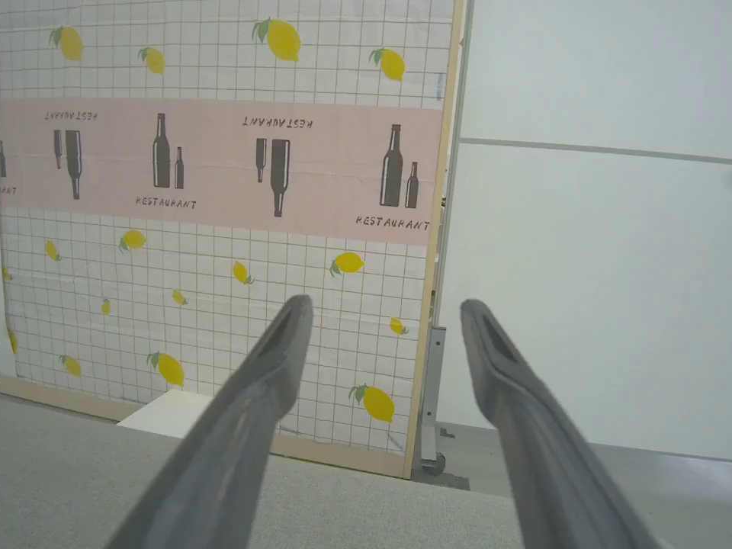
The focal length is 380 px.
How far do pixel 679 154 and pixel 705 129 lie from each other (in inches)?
3.29

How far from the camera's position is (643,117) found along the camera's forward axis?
0.92 meters

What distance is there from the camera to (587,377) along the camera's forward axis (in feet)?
3.40

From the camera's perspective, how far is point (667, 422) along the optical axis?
1015 mm

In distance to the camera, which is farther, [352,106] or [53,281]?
[53,281]

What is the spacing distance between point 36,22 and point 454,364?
147.3 centimetres

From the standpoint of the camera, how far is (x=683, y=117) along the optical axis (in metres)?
0.90

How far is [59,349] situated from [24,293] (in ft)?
0.66

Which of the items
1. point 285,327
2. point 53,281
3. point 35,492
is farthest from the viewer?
point 53,281

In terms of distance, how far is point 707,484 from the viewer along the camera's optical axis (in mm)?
1045

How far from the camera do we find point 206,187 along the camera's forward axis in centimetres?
96.4

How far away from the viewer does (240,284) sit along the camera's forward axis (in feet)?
3.25

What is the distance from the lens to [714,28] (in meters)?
0.85

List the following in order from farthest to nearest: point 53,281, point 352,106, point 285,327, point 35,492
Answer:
point 53,281 → point 352,106 → point 35,492 → point 285,327

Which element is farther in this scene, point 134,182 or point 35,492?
point 134,182

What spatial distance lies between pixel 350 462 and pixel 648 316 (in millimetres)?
883

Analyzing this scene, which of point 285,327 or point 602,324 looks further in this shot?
point 602,324

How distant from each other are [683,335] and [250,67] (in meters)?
1.30

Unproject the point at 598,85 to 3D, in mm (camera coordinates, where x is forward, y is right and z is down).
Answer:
(924, 587, -477)

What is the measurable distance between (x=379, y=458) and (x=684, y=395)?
33.53 inches

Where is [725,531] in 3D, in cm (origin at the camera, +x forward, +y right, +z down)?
(88.8, 91.3, 65.3)

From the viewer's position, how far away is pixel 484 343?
0.09 m

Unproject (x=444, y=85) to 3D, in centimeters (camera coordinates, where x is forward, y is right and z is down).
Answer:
(82.1, 17.5, -41.5)
